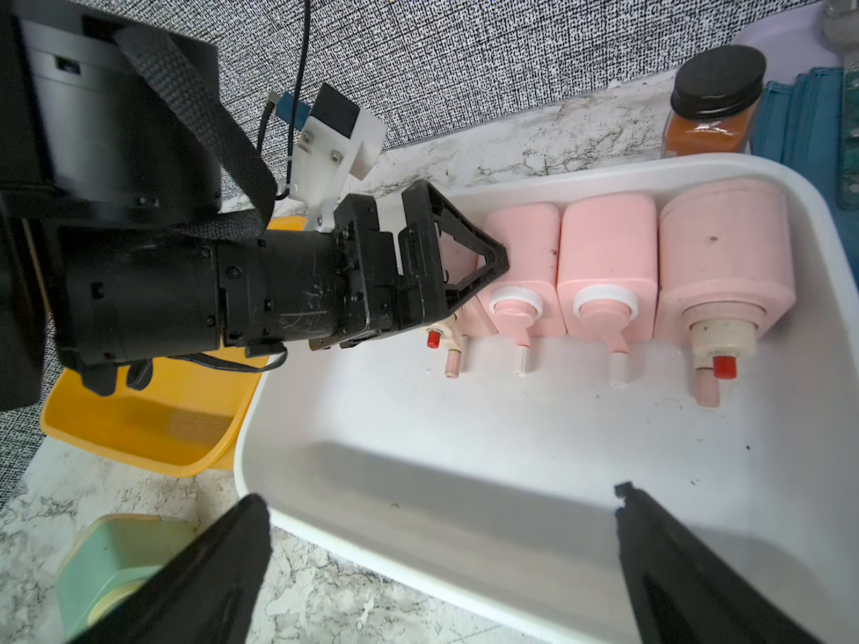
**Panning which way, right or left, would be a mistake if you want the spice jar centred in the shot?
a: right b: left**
b

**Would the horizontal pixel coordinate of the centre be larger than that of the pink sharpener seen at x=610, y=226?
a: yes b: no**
b

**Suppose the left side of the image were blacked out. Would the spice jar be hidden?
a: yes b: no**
b

